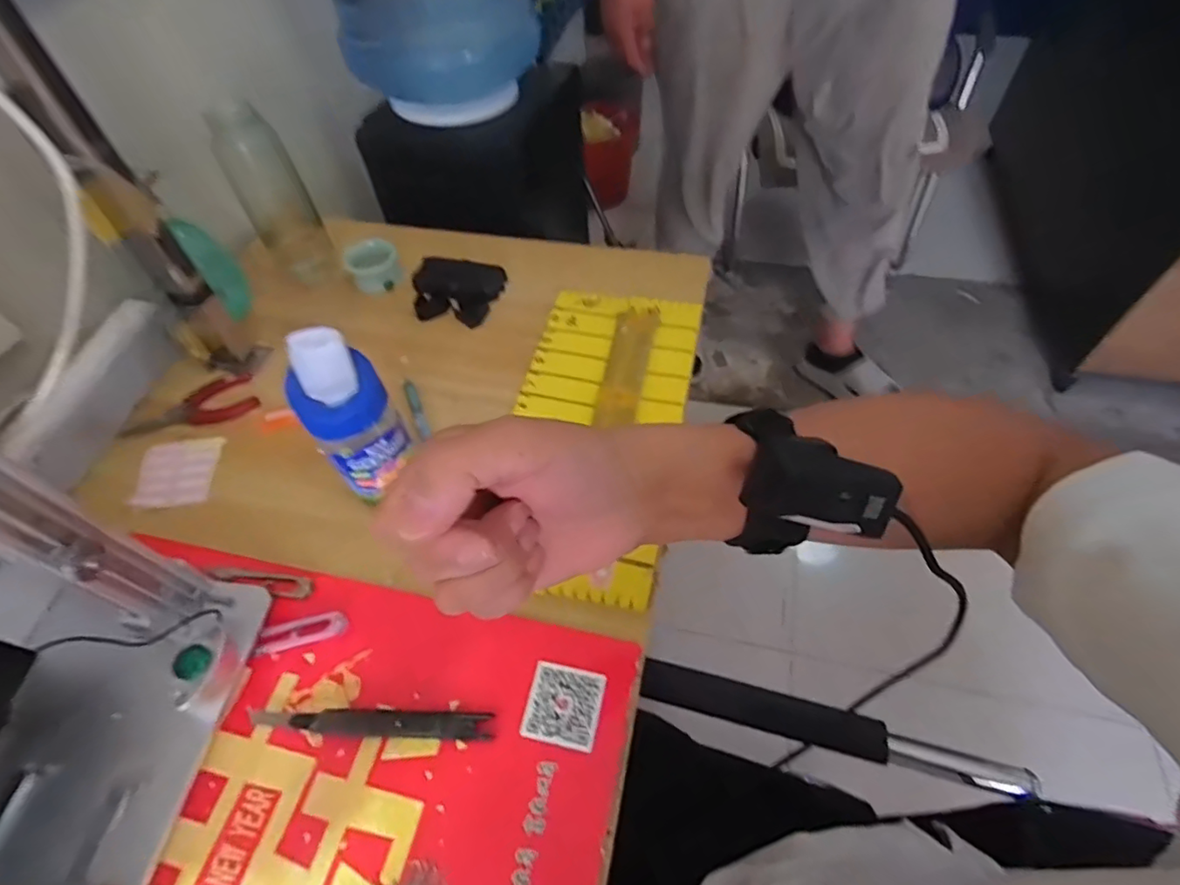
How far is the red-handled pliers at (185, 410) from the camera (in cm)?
59.1
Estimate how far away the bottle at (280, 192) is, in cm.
64.5
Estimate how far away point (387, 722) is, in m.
0.401
